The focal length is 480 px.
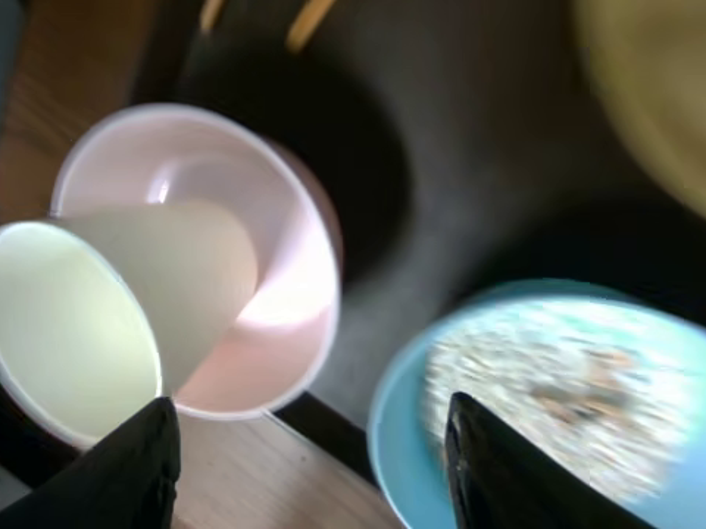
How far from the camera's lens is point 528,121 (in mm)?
169

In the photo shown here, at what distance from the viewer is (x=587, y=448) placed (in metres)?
0.19

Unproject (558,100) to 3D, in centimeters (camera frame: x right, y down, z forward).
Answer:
(6.7, -5.4, 16.5)

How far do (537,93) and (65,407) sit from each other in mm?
192

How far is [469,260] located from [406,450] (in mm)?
79

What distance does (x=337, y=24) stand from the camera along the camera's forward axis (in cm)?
17.3

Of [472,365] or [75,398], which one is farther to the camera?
[472,365]

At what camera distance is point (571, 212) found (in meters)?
0.17

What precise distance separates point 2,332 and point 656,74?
229 millimetres

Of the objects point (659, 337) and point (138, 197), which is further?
point (138, 197)

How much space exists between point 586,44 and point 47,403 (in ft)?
0.70

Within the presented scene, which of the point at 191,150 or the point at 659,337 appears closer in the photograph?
the point at 659,337

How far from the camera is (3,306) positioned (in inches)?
6.00

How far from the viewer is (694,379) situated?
6.52 inches

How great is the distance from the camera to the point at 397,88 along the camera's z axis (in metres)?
0.18

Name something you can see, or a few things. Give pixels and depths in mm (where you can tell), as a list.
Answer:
- blue bowl (393,426): 185 mm
- white cup (116,318)
- pinkish bowl (277,252): 203 mm

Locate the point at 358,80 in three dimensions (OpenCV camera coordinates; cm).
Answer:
(0.2, -6.9, 17.8)

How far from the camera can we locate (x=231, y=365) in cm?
20.3
